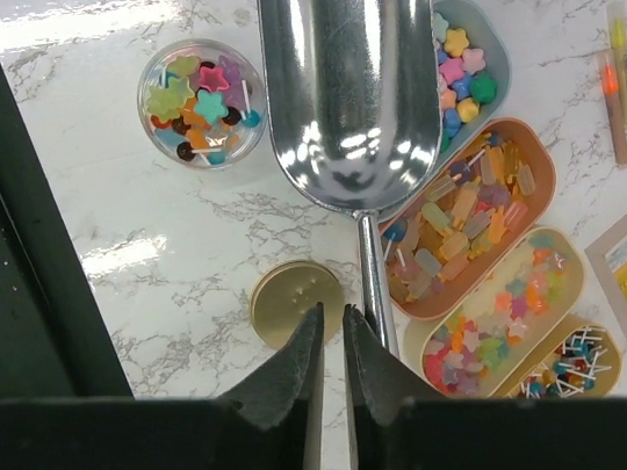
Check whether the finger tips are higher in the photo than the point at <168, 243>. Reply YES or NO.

NO

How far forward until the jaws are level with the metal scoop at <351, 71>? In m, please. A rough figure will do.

0.06 m

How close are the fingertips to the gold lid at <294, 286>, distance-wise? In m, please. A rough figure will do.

0.24 m

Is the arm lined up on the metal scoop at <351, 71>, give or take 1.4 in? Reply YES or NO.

NO

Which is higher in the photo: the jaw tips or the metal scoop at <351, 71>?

the metal scoop at <351, 71>

